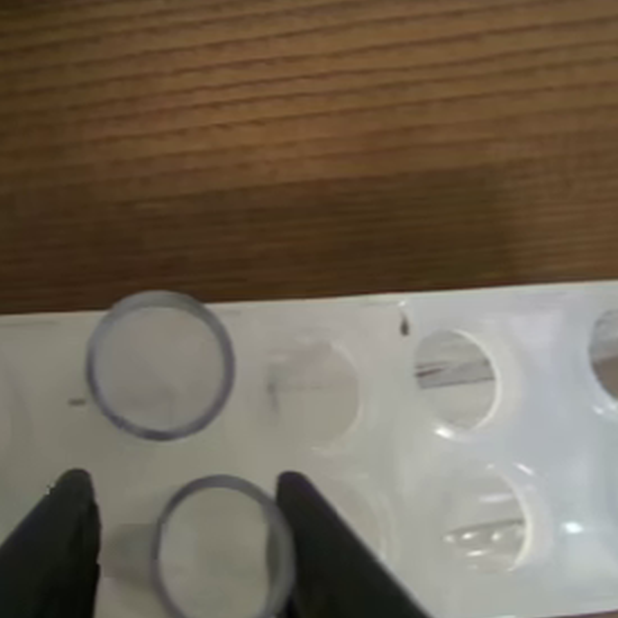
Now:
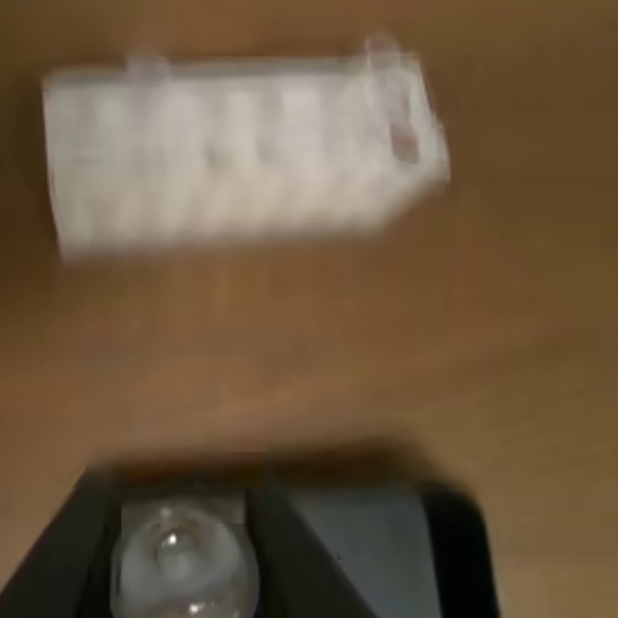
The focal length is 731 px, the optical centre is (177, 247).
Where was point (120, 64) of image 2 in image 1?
[100, 255]
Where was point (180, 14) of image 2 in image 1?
[213, 159]
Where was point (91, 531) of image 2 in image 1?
on the gripper
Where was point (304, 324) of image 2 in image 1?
out of view
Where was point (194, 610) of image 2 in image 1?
moved
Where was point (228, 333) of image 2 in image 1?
out of view
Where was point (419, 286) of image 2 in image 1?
out of view
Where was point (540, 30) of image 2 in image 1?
out of view
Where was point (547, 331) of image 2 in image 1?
out of view
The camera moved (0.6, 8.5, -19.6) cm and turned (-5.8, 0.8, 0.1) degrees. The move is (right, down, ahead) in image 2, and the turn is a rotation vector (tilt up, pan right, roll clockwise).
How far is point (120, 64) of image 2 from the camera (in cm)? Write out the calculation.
Same point in image 1: (100, 255)
Lens distortion: small
With the camera's turn undone = (100, 255) rotated by (5.8, -0.8, -0.1) degrees = (89, 181)
Disparity in y = 181 − 64 = 117 px
Pixels from centre = 181 − 247 = -66 px
Depth = (focal length × move down − pixels from centre × move ahead) ÷ disparity = (731 × 8.5 − (-66) × (-19.6)) ÷ 117 = (6213.5 − 1293.6) ÷ 117 = 4919.9 ÷ 117 = 42.1 cm
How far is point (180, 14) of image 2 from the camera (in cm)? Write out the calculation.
Same point in image 1: (213, 159)
Lens distortion: small
With the camera's turn undone = (213, 159) rotated by (5.8, -0.8, -0.1) degrees = (203, 83)
Disparity in y = 83 − 14 = 69 px
Pixels from centre = 83 − 247 = -164 px
Depth = (focal length × move down − pixels from centre × move ahead) ÷ disparity = (731 × 8.5 − (-164) × (-19.6)) ÷ 69 = (6213.5 − 3214.4) ÷ 69 = 2999.1 ÷ 69 = 43.5 cm
